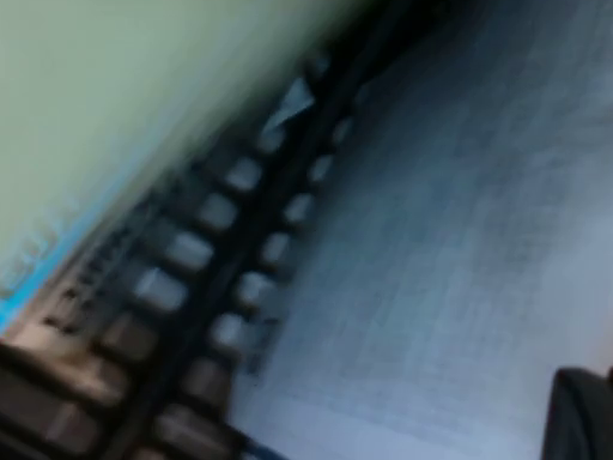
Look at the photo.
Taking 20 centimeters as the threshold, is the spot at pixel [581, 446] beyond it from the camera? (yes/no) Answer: No
